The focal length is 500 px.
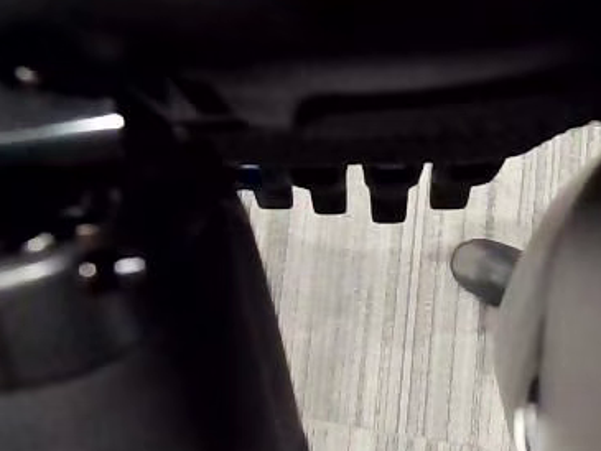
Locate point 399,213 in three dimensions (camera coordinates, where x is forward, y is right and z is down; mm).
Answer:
(151, 30, -4)

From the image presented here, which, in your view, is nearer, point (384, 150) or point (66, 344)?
point (66, 344)

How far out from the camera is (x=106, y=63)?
0.050 m

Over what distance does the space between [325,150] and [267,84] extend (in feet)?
0.052

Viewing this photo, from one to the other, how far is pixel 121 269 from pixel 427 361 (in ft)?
2.006

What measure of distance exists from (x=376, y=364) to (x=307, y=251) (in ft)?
0.577

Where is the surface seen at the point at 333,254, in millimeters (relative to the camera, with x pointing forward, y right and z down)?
(663, 44, 39)

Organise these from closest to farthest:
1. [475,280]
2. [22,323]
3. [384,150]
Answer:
[22,323], [384,150], [475,280]

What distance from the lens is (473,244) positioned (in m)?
0.571

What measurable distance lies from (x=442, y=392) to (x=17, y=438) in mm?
618

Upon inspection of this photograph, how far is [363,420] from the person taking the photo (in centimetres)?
63.9

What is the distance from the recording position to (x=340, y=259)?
2.160 ft

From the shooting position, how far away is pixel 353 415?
644 millimetres

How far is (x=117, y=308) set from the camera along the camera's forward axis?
1.80 inches

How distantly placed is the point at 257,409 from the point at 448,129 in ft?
0.142

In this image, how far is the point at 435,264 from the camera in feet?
1.994

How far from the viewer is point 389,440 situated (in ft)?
2.046

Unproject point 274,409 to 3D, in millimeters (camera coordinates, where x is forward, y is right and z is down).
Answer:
(67, -4, 25)

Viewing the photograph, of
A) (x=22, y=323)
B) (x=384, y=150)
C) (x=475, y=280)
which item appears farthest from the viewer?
(x=475, y=280)

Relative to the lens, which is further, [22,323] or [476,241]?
[476,241]

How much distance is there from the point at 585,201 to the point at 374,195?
0.064m

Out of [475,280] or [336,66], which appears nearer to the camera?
[336,66]

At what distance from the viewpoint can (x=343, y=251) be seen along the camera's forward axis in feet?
2.157
